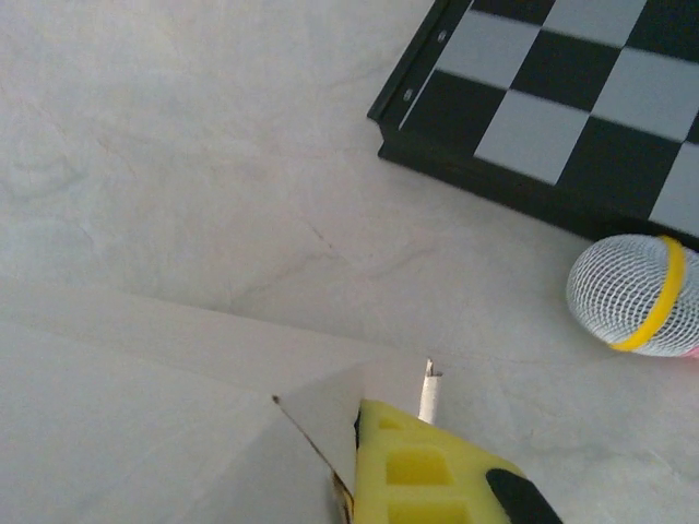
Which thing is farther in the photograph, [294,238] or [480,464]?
[294,238]

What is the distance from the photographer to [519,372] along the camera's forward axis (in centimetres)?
21.1

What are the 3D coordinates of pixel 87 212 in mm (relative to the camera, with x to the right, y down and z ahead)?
(-182, -36, 301)

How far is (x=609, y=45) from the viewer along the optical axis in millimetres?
207

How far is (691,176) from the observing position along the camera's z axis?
0.596 ft

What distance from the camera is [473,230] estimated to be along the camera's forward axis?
0.777ft

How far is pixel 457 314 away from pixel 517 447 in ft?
0.225

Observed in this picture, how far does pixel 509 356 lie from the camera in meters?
0.214

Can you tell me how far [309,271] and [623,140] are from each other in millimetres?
169

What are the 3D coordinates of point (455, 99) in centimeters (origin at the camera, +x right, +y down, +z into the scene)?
(5.7, -8.3, 21.7)

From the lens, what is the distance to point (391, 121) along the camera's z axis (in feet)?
0.727

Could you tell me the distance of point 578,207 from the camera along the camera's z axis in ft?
0.652

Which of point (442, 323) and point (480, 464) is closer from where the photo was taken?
point (480, 464)

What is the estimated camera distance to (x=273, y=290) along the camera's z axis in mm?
253

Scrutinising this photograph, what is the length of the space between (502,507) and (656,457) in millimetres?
188

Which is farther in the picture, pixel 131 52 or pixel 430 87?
pixel 131 52

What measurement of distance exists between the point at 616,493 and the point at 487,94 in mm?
195
